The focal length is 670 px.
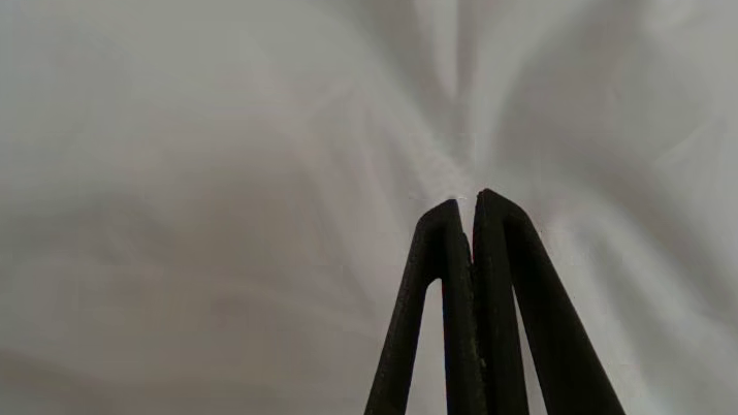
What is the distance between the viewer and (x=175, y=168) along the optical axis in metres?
0.17

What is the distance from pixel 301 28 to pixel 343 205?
0.166ft

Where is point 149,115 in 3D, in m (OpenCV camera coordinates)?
(-0.054, -0.023, 0.173)

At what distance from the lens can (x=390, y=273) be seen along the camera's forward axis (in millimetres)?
171

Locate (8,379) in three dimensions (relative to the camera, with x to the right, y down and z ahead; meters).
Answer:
(-0.086, 0.041, 0.164)

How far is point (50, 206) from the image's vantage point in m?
0.17

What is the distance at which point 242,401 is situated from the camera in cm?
16.8

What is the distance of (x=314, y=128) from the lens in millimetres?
177

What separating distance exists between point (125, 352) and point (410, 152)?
0.09 meters

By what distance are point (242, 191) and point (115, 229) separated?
0.104 ft

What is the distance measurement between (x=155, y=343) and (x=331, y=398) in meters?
0.05

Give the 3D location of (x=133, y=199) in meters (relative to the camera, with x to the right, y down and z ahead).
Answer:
(-0.057, -0.002, 0.167)

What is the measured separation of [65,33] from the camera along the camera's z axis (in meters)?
0.18

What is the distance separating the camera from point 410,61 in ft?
0.59

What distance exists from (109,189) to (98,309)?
0.095ft

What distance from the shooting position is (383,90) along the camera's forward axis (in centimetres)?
18.1

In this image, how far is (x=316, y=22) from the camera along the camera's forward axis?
0.611 feet

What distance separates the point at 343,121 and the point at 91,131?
0.203ft
